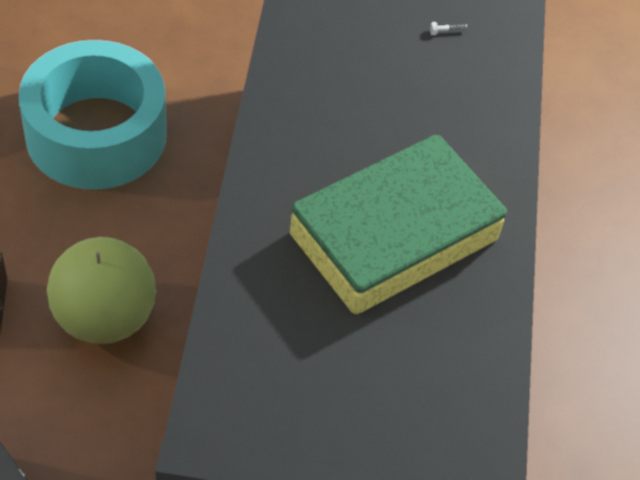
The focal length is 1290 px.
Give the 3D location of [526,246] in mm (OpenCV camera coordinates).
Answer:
(108, 3, 671)

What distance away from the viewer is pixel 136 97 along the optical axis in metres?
0.995

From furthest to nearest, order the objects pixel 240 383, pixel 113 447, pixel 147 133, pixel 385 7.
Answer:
pixel 147 133 > pixel 113 447 > pixel 385 7 > pixel 240 383

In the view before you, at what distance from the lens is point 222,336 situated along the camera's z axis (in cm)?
62.5

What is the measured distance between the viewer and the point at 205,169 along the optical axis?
3.220ft

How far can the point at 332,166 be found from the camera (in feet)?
2.272

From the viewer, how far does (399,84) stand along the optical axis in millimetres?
732

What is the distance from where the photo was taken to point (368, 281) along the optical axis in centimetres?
62.0

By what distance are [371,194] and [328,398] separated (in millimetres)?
109

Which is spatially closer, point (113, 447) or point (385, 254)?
point (385, 254)

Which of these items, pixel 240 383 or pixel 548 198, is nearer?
pixel 240 383

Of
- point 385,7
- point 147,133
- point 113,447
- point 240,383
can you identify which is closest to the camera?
point 240,383

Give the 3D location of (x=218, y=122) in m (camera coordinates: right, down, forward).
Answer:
(-0.080, -0.092, 1.010)

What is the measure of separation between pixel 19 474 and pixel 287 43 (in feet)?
0.963

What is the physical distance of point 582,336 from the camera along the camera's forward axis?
3.014 feet

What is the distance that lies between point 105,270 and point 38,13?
1.045ft

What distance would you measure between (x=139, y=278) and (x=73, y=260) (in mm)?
45

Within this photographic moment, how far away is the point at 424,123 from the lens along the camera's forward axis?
0.716 metres

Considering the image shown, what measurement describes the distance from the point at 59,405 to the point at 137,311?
82mm

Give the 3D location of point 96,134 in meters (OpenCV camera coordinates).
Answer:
(-0.162, -0.076, 0.931)

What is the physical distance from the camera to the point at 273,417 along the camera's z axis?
1.972 feet

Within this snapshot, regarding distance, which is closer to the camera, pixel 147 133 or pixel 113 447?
pixel 113 447

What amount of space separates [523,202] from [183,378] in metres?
0.209
